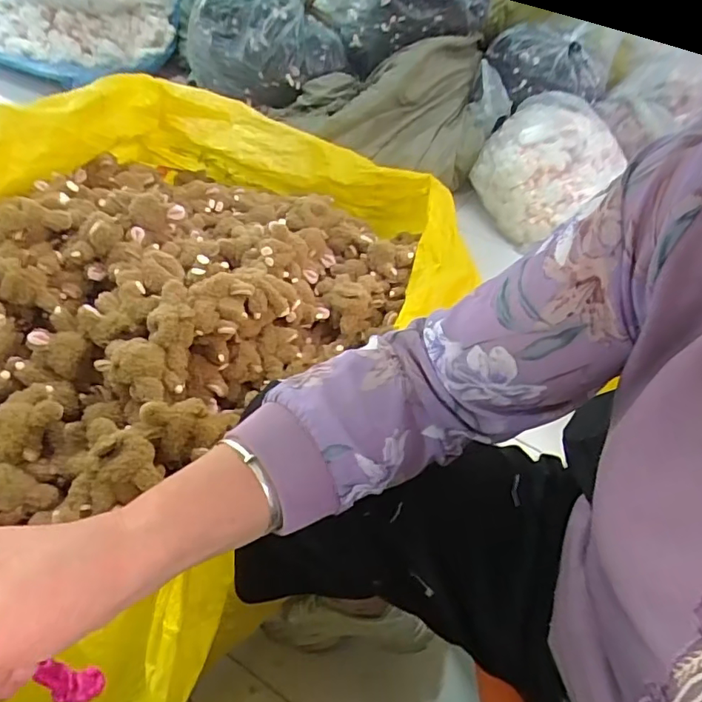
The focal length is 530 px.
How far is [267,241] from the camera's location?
3.327 ft

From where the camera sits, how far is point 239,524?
0.303m

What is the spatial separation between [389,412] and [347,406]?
0.030 m

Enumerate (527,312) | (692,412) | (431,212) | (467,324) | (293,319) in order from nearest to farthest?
(692,412) → (527,312) → (467,324) → (293,319) → (431,212)

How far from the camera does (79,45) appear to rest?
1.789 meters

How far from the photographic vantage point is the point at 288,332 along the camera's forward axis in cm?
93.3

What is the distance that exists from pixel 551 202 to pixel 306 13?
0.876 m

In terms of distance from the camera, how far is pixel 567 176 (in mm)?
1339

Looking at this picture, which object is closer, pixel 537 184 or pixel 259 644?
pixel 259 644

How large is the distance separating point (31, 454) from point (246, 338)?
36.0cm

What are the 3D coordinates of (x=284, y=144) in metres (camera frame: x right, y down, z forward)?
(-0.168, -0.525, 1.355)

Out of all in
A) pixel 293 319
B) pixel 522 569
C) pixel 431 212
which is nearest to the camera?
pixel 522 569

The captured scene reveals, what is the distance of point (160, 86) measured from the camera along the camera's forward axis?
1.204 meters

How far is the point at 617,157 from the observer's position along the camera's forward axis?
1.345 meters

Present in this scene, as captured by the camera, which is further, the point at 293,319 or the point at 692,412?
the point at 293,319

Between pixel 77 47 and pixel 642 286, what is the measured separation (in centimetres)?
209.8

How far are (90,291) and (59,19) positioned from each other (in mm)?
1387

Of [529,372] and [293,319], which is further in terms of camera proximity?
[293,319]

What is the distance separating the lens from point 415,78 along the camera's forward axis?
1413 mm

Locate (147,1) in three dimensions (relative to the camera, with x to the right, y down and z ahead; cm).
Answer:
(-65.1, -111.8, 171.2)

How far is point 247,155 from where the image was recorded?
134.5 cm

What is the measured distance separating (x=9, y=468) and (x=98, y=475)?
13.6cm

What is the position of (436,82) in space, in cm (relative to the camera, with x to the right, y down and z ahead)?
(23.4, -73.6, 146.4)
